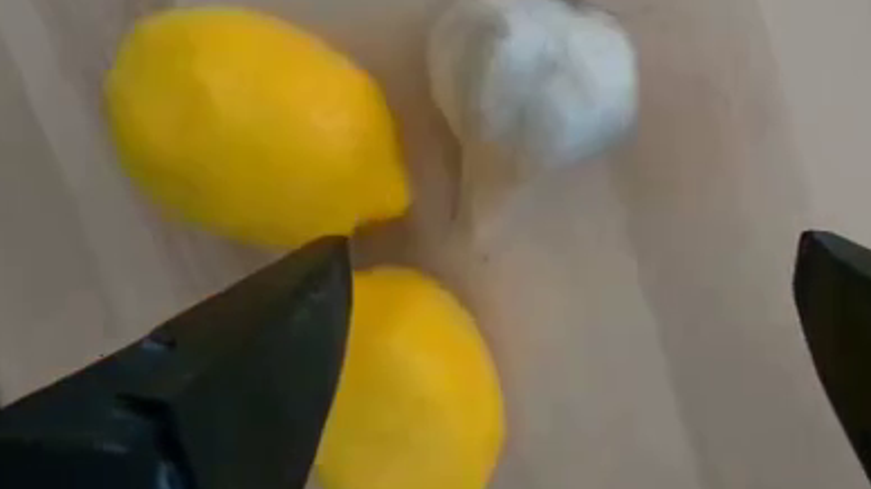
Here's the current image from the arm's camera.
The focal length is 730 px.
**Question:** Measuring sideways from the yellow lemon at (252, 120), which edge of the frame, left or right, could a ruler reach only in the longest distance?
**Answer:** right

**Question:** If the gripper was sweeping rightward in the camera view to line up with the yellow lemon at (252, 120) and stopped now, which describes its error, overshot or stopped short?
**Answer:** overshot

